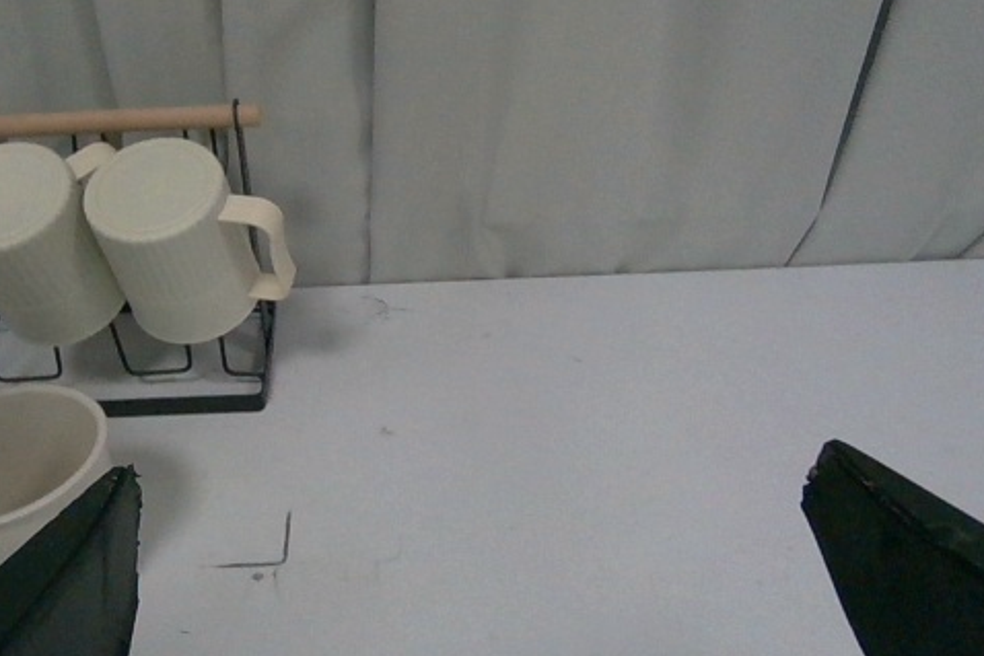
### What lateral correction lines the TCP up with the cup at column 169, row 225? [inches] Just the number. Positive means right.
-4.4

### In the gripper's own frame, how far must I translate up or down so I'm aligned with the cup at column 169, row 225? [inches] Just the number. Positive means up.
-4.3

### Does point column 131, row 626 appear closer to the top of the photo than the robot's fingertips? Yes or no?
no

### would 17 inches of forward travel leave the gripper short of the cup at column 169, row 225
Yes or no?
no

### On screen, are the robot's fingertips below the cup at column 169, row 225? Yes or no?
yes

